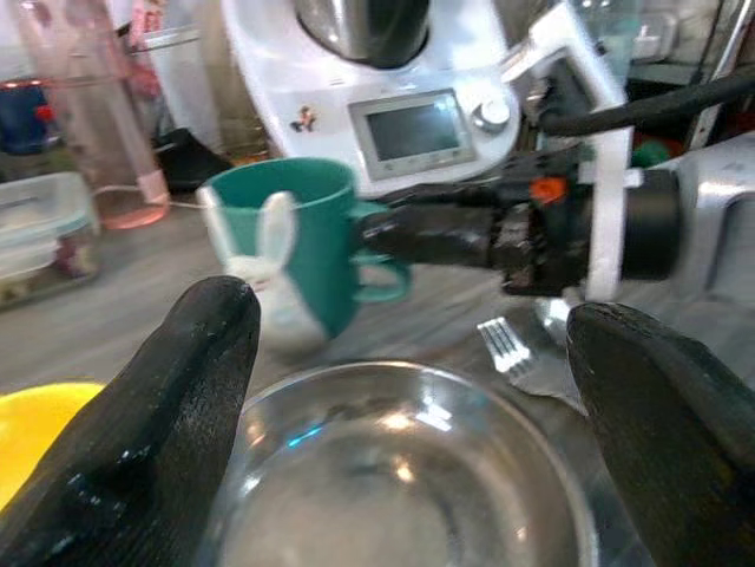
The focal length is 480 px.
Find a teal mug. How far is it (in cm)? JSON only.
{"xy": [300, 256], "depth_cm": 23.5}
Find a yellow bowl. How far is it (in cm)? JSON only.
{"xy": [35, 414], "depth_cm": 20.3}
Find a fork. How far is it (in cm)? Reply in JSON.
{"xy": [512, 357], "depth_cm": 27.9}
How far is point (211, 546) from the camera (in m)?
0.18
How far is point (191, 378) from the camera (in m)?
0.07
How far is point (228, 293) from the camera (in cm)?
9.0
